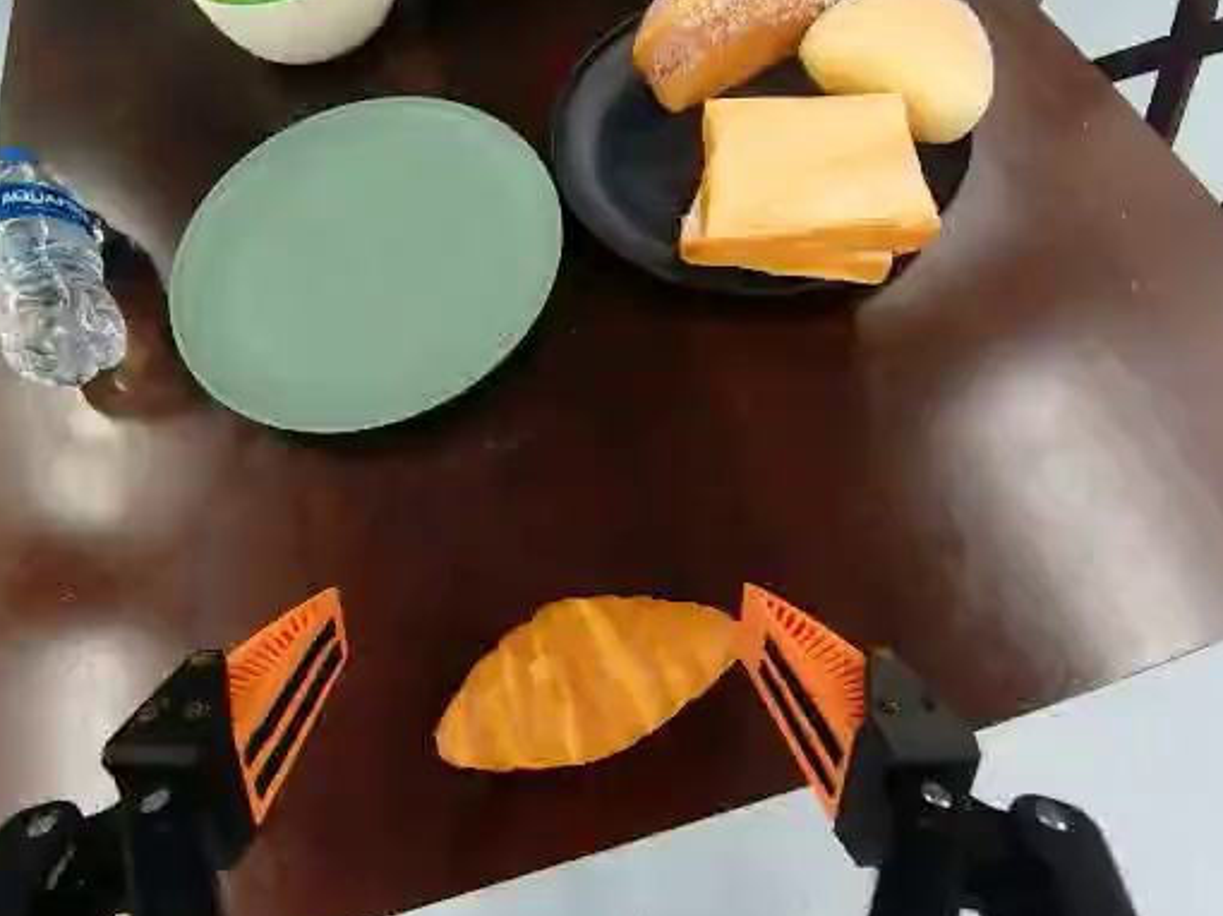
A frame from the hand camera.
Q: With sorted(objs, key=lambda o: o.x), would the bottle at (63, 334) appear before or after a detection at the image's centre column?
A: before
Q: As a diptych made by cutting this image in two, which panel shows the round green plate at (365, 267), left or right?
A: left
